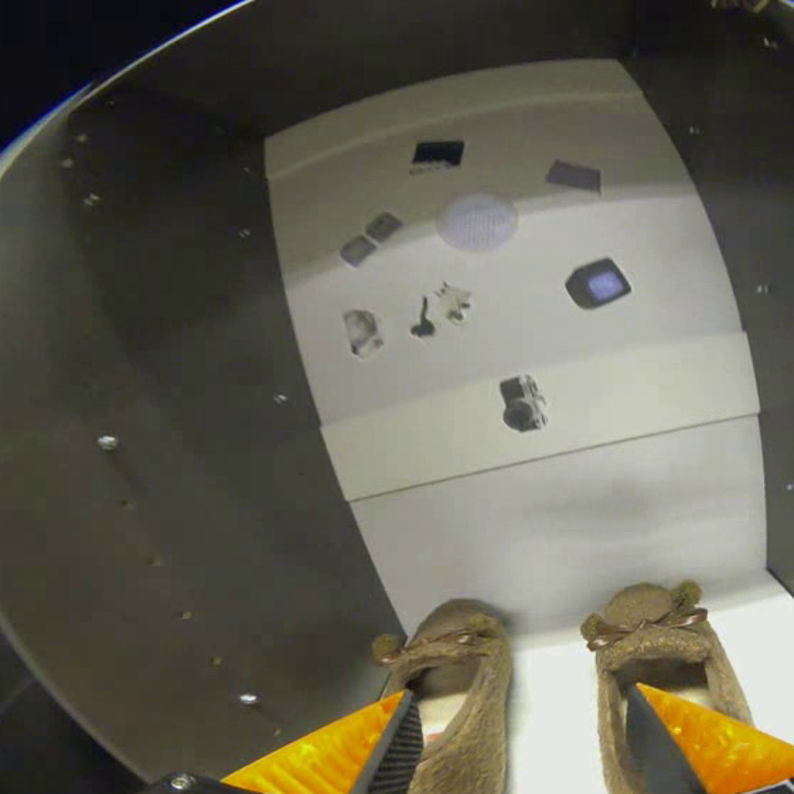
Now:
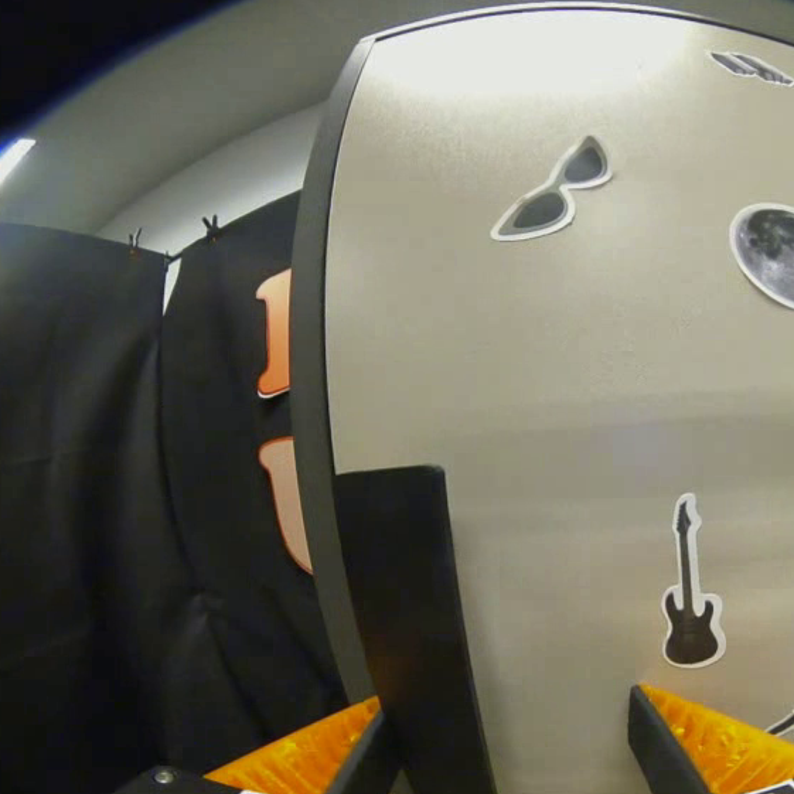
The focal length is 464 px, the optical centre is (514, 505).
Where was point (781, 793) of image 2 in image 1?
on the gripper
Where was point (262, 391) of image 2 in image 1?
hidden
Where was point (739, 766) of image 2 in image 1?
on the gripper
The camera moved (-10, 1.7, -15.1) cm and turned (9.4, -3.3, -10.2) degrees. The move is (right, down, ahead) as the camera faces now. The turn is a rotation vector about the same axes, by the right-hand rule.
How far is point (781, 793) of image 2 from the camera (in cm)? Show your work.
Same point in image 1: it moves with the camera, so can't triangulate
Depth ≈ 6.5 cm
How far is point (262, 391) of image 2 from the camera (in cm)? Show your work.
Same point in image 1: hidden, so can't triangulate
Depth ≈ 80.0 cm
